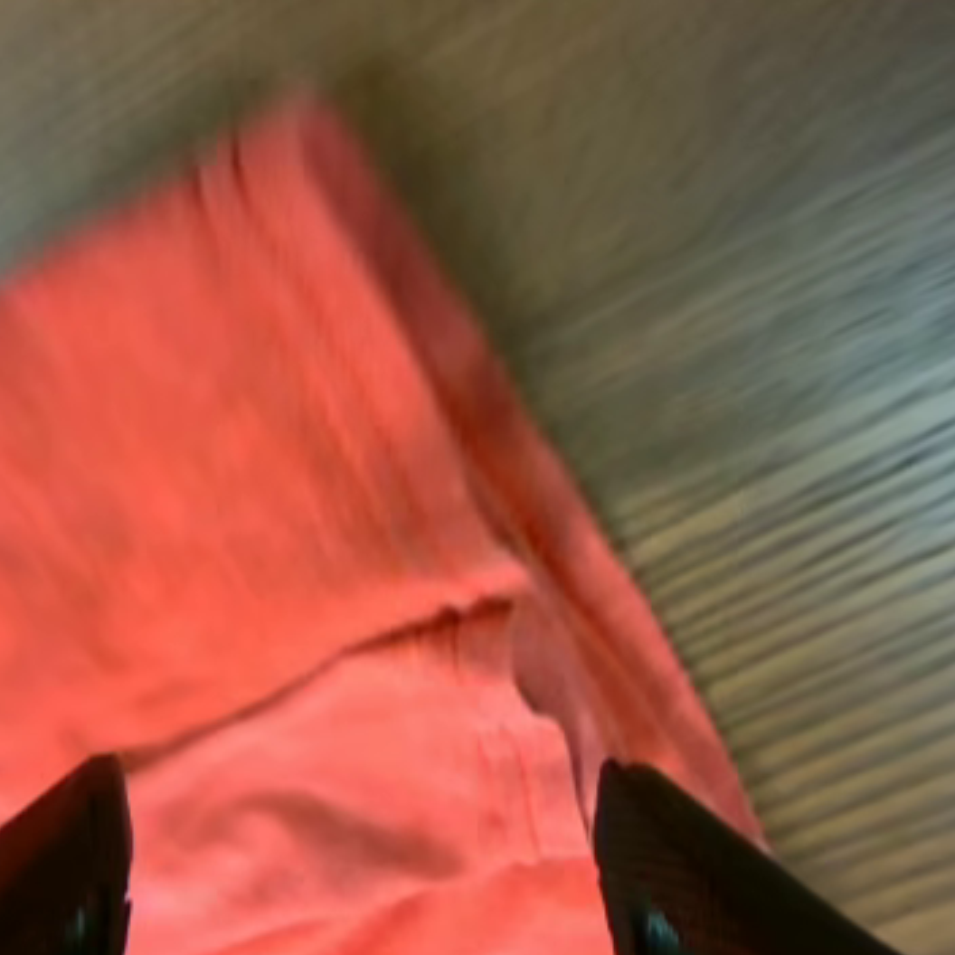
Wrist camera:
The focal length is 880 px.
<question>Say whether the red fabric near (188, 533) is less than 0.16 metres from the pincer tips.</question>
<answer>yes</answer>
